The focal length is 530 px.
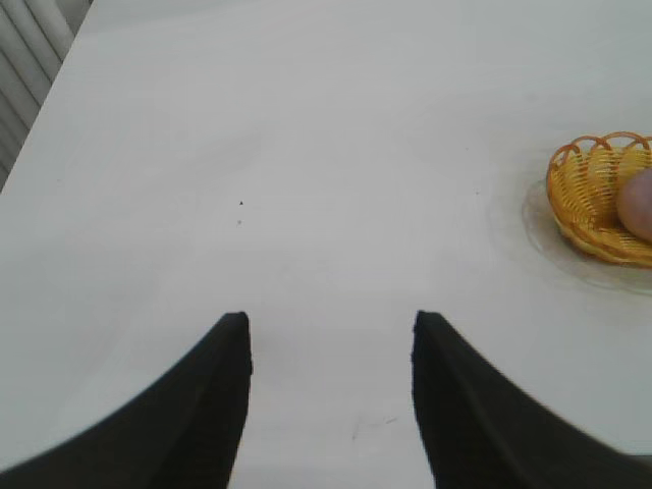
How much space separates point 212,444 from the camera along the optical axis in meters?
0.090

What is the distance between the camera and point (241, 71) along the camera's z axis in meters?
0.541

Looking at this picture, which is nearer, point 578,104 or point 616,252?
point 616,252

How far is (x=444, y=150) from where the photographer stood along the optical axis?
1.573 ft

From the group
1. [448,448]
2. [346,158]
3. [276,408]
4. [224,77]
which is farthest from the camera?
[224,77]

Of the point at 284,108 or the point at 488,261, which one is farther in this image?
the point at 284,108

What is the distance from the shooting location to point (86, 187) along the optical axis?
0.449 meters

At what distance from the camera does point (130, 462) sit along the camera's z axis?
65mm

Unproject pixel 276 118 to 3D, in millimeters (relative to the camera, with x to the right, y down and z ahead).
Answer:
(-53, -107, 501)

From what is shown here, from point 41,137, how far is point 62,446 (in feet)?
1.601

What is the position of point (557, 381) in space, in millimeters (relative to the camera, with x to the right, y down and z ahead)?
(150, 101, 354)

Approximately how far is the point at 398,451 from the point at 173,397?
10.84 inches

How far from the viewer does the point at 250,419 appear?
1.110 ft

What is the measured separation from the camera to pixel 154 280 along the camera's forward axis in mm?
397

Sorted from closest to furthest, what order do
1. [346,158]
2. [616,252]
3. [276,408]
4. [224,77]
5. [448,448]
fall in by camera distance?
[448,448], [276,408], [616,252], [346,158], [224,77]

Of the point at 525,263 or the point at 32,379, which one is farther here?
the point at 525,263

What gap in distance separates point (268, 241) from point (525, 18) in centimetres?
41.0

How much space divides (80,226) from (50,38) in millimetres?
331

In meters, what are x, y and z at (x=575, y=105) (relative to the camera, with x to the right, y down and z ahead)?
(0.237, -0.123, 0.517)

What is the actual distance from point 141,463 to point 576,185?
42.2cm

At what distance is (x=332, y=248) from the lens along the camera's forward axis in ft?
1.365

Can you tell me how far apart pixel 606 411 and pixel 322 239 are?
22.8 cm

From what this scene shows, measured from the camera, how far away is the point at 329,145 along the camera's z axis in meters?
0.482
